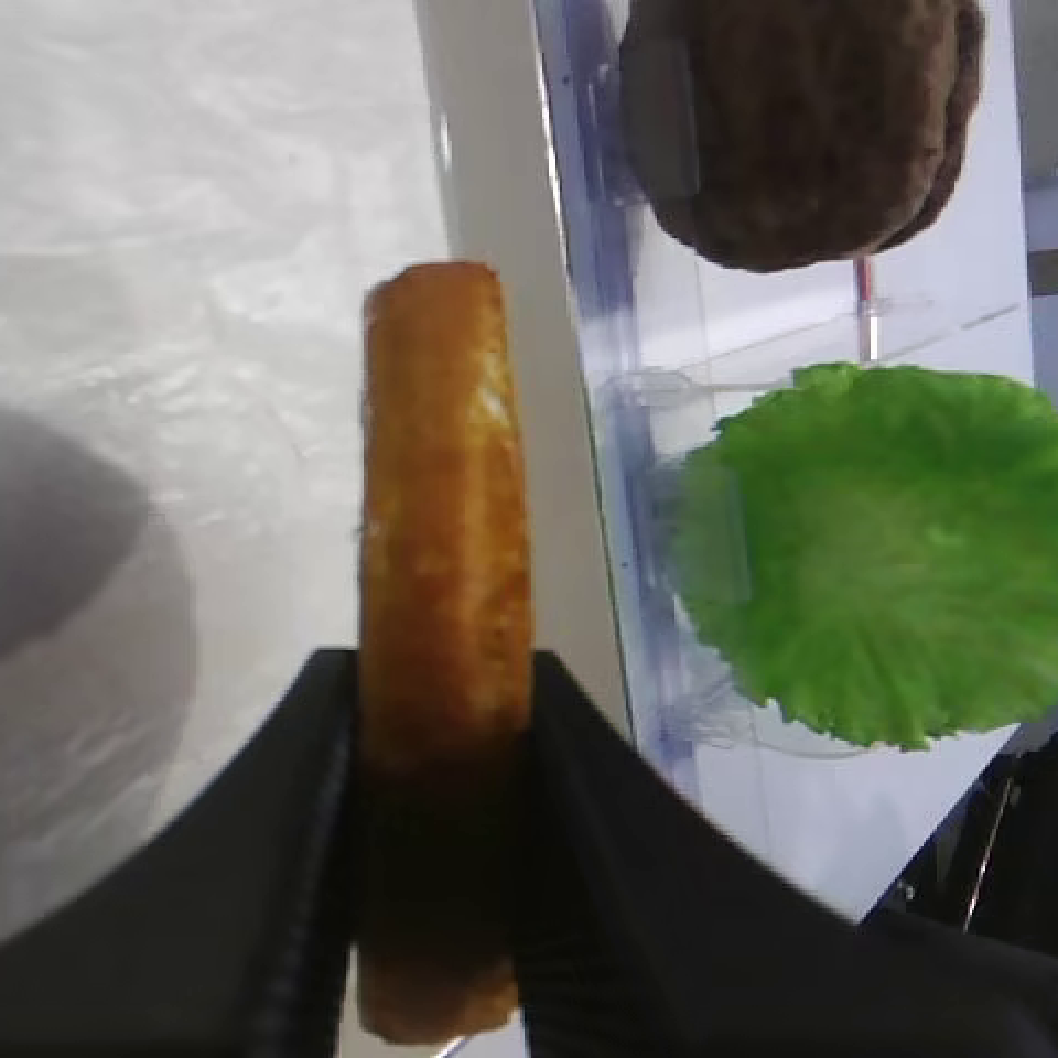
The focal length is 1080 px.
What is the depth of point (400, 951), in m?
0.103
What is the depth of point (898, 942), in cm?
43.9
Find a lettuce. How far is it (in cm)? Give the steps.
Position in the image: (937, 541)
Edges: (892, 743), (914, 369)
Size in pixels = √((914 - 892)² + (743 - 369)²) = 375 px
Actual size ≈ 10.5 cm
Distance from the camera = focal length × actual size / size in pixels = 1080 × 10.5 / 375 = 30.2 cm
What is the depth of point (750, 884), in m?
0.072
